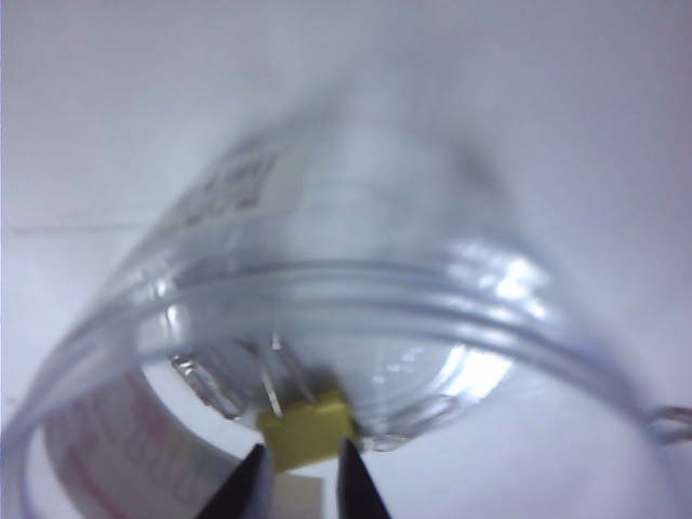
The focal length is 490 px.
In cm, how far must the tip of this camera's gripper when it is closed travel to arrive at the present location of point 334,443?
5.5

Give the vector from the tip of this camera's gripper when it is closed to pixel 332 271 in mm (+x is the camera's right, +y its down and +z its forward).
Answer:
(3, -35, 35)

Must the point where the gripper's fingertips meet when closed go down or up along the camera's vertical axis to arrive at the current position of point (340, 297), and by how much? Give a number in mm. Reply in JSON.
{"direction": "up", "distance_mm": 28}

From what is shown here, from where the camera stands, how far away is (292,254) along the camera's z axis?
0.13 meters

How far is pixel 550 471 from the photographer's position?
0.556 ft

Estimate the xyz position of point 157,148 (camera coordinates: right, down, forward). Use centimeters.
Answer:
(-4.3, -2.4, 10.6)

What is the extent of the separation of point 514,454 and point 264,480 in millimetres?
105

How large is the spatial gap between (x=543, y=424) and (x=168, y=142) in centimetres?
13.8

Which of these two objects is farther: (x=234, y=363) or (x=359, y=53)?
(x=234, y=363)

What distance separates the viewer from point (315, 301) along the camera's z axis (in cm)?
13.3

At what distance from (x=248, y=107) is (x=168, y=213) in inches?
1.25

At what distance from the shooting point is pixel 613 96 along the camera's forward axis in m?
0.10

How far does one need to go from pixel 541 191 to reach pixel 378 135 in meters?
0.04

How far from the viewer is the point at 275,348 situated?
0.461ft

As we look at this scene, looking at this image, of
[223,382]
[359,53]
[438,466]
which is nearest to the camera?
[359,53]

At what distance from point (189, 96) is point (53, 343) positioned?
7.7 cm

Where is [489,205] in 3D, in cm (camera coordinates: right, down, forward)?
(3.1, -1.3, 11.5)

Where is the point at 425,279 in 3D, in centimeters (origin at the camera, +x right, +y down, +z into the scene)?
(1.9, 0.5, 13.1)

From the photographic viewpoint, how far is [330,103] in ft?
0.34

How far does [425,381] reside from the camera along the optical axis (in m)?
0.15

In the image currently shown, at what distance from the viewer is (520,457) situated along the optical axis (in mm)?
166

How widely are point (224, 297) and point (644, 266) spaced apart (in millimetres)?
107

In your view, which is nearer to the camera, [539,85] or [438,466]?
[539,85]

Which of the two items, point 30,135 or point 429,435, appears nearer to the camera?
point 30,135

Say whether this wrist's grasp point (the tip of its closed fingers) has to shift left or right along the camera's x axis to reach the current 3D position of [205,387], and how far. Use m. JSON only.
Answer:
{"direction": "left", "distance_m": 0.035}

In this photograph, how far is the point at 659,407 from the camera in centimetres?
14.4

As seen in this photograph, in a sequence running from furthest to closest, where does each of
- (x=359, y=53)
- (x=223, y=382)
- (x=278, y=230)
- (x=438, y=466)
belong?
(x=438, y=466) > (x=223, y=382) > (x=278, y=230) > (x=359, y=53)
